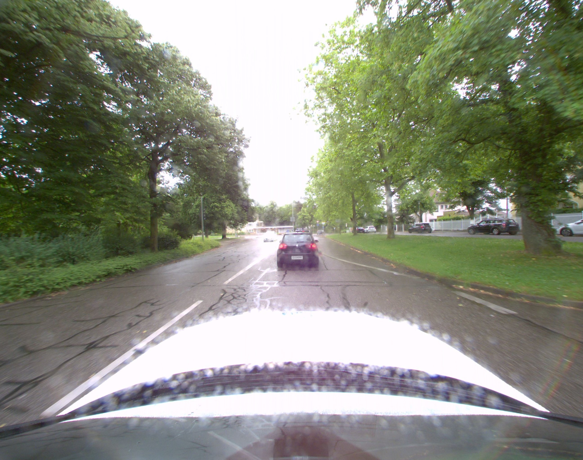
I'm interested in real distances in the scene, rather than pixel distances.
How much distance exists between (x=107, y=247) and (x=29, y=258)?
3799 millimetres

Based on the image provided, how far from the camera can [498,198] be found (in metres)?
8.36

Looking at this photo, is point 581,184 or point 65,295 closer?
point 65,295

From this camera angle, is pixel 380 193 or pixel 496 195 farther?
pixel 380 193

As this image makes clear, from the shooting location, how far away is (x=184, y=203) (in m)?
39.7

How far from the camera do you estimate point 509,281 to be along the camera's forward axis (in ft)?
17.5

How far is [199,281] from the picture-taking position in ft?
22.1

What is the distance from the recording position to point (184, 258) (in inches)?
555

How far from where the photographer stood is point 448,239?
15853mm

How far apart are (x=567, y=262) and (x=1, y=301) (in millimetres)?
15220

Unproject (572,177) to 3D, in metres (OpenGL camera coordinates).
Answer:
(27.73, 5.08, -21.81)

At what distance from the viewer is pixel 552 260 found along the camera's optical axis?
6632 mm

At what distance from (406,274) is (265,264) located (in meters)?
5.65

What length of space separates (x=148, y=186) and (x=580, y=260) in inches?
847

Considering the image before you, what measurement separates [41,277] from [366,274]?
9669mm

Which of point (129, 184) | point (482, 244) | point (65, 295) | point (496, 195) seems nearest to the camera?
point (65, 295)

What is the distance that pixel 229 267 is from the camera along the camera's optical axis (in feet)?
29.8

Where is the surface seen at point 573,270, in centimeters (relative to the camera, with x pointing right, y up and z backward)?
(721, -109, -566)

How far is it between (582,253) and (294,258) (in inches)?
364

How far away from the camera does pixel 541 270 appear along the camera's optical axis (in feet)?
19.1

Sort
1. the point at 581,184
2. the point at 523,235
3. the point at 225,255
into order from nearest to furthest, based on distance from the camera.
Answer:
the point at 523,235 < the point at 225,255 < the point at 581,184

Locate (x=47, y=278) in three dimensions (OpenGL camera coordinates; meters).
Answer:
(-7.04, -1.40, -6.19)

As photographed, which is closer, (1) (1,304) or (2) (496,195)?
(1) (1,304)
